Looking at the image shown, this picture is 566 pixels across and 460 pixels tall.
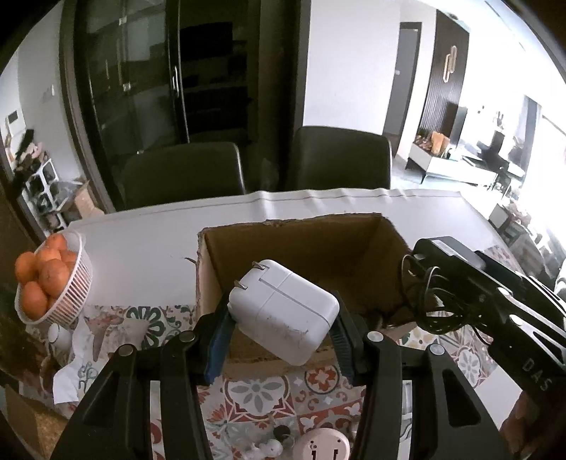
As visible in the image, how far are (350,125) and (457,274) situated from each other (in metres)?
1.413

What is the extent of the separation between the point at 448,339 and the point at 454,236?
325mm

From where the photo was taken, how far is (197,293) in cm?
17.3

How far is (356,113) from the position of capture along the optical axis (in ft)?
3.824

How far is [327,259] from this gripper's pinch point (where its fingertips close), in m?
0.184

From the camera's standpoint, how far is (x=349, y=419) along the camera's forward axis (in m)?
0.207

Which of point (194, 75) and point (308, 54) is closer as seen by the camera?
point (308, 54)

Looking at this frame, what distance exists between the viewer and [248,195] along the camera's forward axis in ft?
1.746

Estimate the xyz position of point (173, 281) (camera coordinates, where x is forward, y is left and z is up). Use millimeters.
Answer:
(353, 194, -73)

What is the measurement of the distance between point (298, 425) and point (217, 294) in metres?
0.207

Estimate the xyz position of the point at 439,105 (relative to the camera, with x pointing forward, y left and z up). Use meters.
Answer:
(1.738, -1.937, 1.647)

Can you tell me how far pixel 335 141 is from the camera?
66.9 centimetres

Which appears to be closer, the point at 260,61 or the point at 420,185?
the point at 260,61

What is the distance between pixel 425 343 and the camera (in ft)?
0.911

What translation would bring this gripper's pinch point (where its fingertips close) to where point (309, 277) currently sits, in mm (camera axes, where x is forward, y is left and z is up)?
(201, -45, -22)

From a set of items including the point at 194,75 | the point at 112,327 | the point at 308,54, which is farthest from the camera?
the point at 194,75

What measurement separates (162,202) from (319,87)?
1.066 m

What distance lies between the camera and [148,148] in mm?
1188

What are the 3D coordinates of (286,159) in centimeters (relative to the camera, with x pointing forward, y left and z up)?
(158.1, -4.5, 61.7)

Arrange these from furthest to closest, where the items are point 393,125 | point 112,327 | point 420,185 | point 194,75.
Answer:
point 393,125 → point 420,185 → point 194,75 → point 112,327

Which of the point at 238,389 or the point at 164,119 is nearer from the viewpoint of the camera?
the point at 238,389

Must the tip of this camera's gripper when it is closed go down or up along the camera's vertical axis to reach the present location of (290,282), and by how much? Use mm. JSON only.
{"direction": "up", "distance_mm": 18}

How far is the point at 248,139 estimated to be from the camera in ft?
4.699

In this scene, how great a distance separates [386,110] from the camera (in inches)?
45.64

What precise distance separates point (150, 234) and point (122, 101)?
3.960 ft

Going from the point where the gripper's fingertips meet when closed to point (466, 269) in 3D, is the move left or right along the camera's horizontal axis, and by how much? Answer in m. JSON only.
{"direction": "right", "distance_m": 0.105}

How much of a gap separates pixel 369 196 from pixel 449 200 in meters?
0.361
